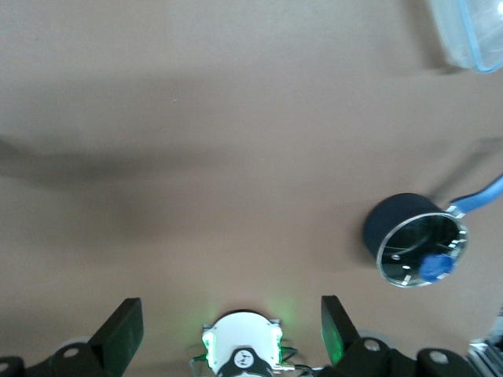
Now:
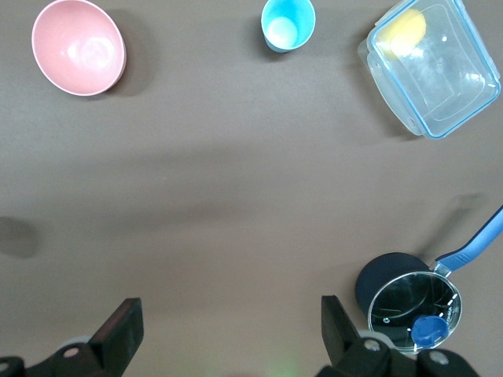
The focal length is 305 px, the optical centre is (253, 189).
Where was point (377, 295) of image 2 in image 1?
[390, 234]
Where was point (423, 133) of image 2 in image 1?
[471, 65]
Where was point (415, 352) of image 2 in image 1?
[416, 285]
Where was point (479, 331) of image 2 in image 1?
[467, 267]
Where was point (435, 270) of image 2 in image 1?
[447, 211]
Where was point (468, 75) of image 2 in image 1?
out of view
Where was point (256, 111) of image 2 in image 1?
[286, 26]
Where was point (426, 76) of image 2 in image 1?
out of view
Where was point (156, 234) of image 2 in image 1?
[163, 163]
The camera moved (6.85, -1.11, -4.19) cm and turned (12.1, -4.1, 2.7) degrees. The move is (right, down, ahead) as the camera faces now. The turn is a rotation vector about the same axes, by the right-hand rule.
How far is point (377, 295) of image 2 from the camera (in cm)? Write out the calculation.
In image 1: (390, 234)
Lens distortion: small
Without the rotation = (390, 234) rotated by (-12.1, 4.1, -2.7) degrees = (430, 298)
Disparity in x = 430 - 377 = 53 px
Pixels from centre = 430 - 253 = 177 px
Depth = (focal length × move right - pixels from centre × move ahead) / disparity = (305 × 6.85 - 177 × (-4.19)) / 53 = (2089.25 - (-741.63)) / 53 = 2830.88 / 53 = 53.4 cm
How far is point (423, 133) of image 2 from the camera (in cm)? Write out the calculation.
In image 1: (471, 65)
Lens distortion: small
Without the rotation = (471, 65) rotated by (-12.1, 4.1, -2.7) degrees = (485, 120)
Disparity in x = 485 - 423 = 62 px
Pixels from centre = 485 - 253 = 232 px
Depth = (focal length × move right - pixels from centre × move ahead) / disparity = (305 × 6.85 - 232 × (-4.19)) / 62 = (2089.25 - (-972.08)) / 62 = 3061.33 / 62 = 49.4 cm
